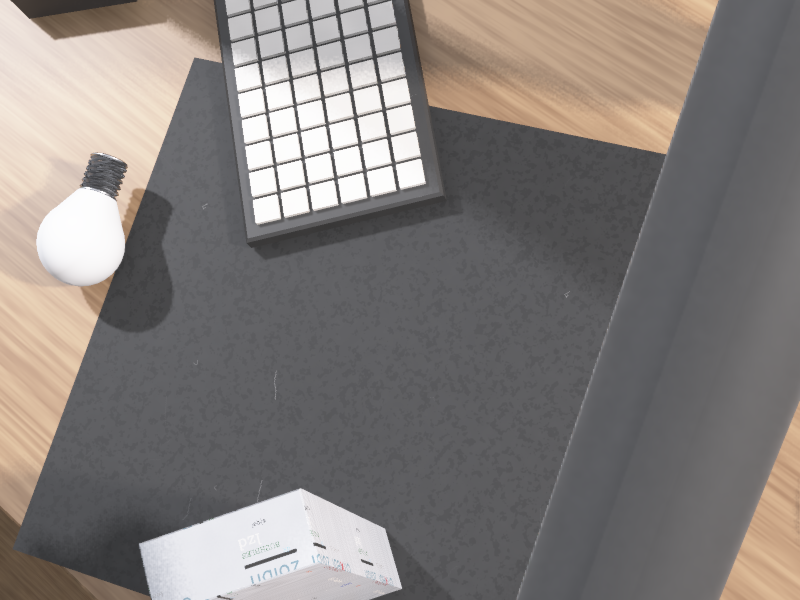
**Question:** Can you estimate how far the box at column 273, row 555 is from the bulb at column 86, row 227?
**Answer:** 299 millimetres.

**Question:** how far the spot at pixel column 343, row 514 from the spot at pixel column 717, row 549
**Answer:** 354 millimetres.

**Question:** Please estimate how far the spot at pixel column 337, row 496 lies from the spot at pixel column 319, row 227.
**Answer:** 170 millimetres.

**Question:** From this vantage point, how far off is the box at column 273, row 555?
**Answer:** 616 millimetres.

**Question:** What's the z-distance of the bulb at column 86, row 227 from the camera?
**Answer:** 825 millimetres.

